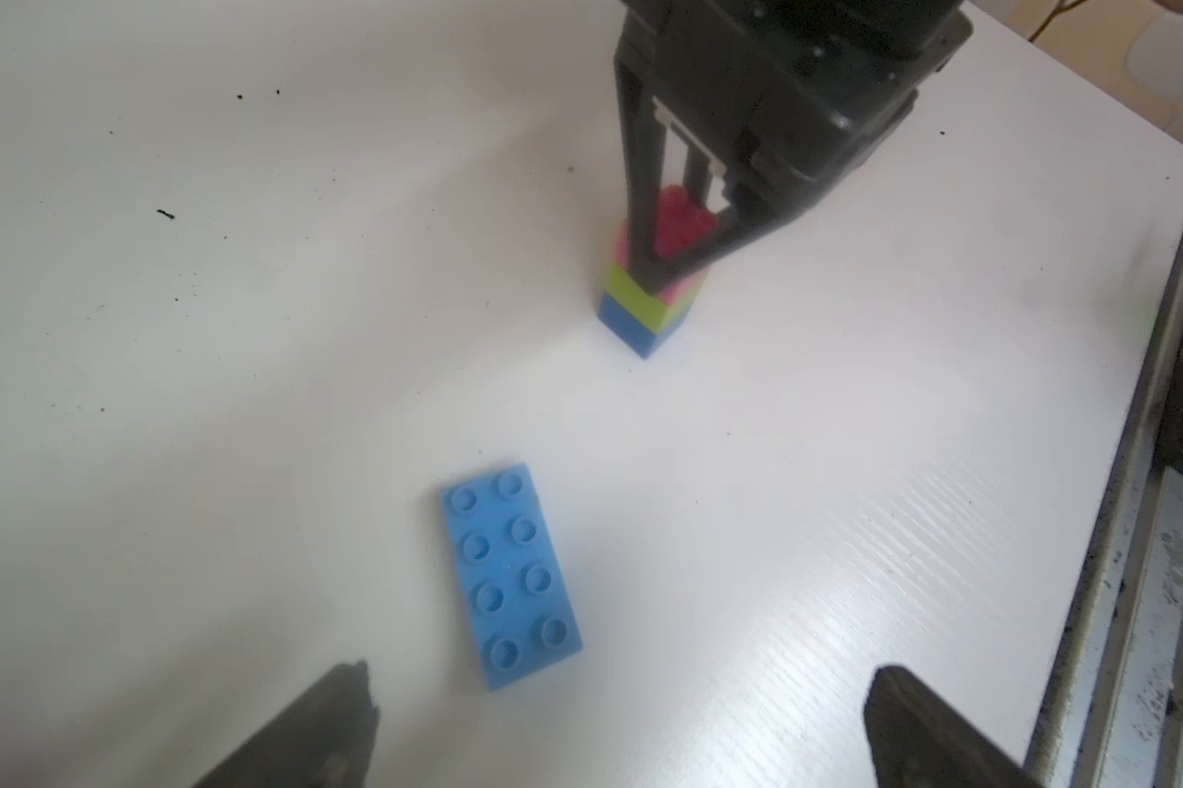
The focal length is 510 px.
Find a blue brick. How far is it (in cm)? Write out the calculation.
Pixel: (519, 609)
Opposite edges: (462, 590), (556, 562)
Span in the image = sqrt((556 - 462)^2 + (590 - 562)^2) = 98 px
Real span ≈ 3.1 cm
Depth = focal length * real span / span in the image = 510 * 3.1 / 98 = 16.1 cm
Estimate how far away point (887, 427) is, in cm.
24.9
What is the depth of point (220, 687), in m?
0.16
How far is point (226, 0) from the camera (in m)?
0.28
